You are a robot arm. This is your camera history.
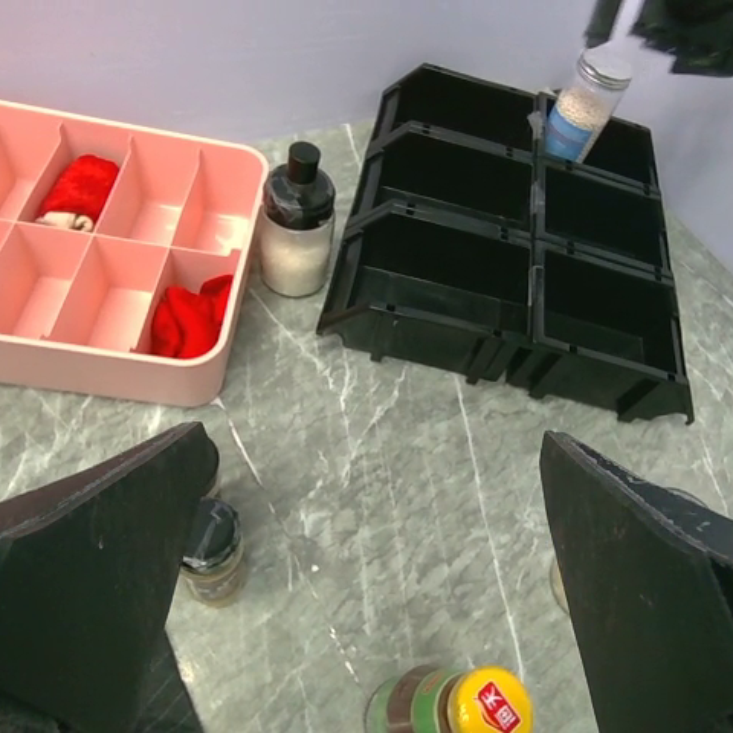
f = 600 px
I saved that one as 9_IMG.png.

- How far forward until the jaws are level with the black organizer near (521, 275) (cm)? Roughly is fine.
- Around 35 cm forward.
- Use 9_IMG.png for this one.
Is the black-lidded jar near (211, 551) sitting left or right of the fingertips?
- Confirmed: left.
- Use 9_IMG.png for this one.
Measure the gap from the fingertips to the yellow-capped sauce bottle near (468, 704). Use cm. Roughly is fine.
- 15 cm, roughly.
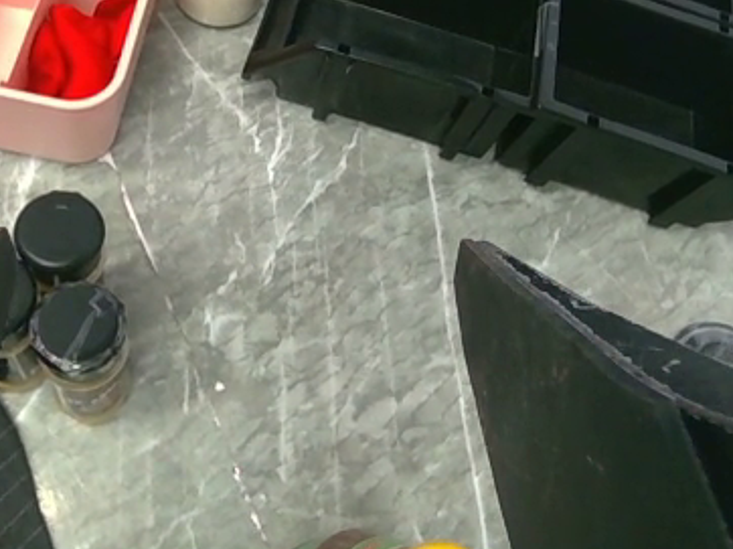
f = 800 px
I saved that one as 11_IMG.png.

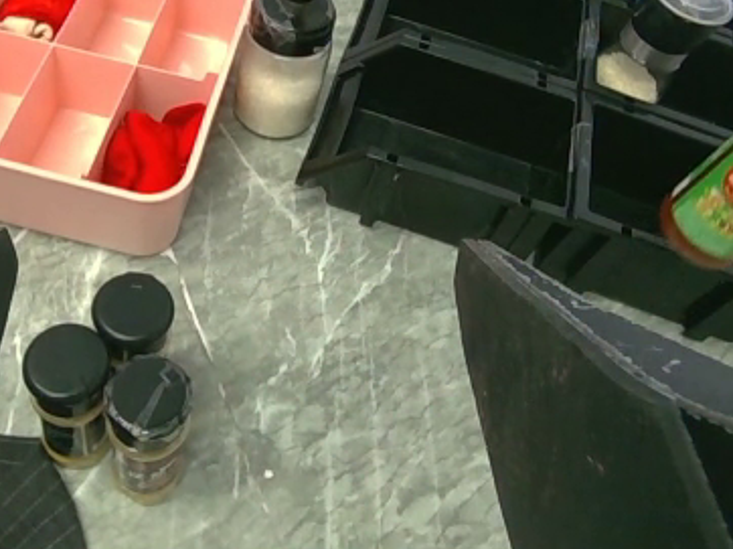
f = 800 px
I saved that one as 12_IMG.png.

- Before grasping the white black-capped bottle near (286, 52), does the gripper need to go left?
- no
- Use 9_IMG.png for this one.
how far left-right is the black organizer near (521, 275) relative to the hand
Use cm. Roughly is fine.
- It comes to 12 cm right.
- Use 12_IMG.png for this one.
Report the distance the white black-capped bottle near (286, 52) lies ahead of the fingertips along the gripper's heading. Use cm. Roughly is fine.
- Around 32 cm to go.
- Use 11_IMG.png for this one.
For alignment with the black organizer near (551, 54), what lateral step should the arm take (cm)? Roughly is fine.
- It comes to 18 cm right.
